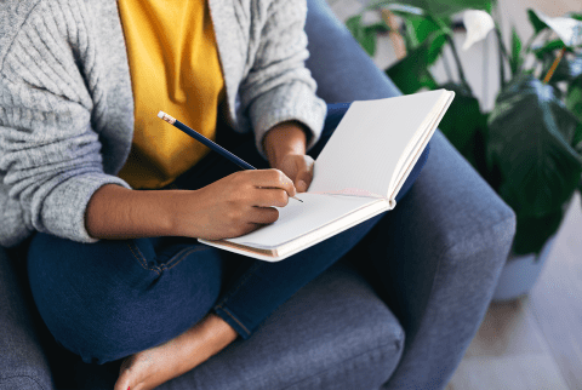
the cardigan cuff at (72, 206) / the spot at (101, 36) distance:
19.1 centimetres
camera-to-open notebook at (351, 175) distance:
71.3 centimetres
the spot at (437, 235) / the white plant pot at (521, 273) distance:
38.2 centimetres
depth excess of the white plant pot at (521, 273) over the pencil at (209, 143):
43.4 centimetres
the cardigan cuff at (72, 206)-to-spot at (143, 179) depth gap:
17.4 centimetres
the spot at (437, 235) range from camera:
81.2 centimetres
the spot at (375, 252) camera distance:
93.6 centimetres
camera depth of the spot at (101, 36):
75.7 centimetres
